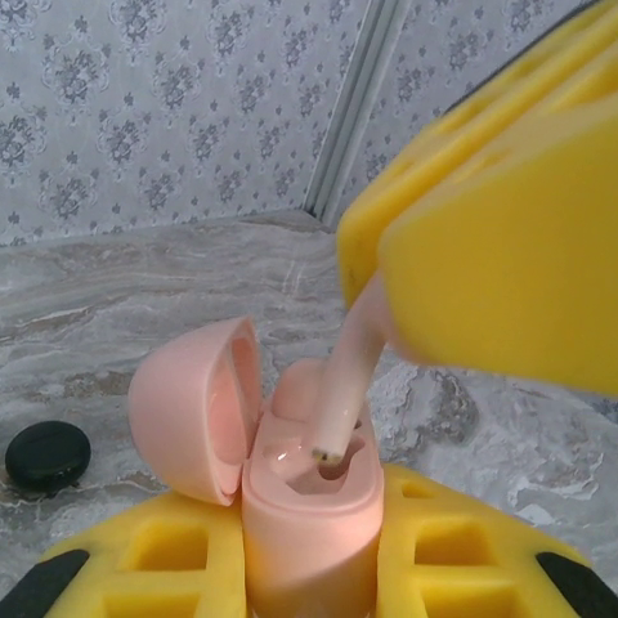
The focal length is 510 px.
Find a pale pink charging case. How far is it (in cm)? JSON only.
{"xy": [206, 431], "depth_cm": 6.3}
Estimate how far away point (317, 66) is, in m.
0.715
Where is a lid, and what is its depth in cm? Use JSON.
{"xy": [195, 398], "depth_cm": 6.4}
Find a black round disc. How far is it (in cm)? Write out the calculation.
Position in the image: (48, 456)
Endpoints: (48, 421), (48, 492)
Apparent span = 492 − 421 = 71 px
Physical span ≈ 4.6 cm
Distance = focal length × physical span ÷ apparent span = 510 × 4.6 ÷ 71 = 33.0 cm
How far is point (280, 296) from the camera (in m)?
0.585
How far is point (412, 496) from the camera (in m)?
0.078
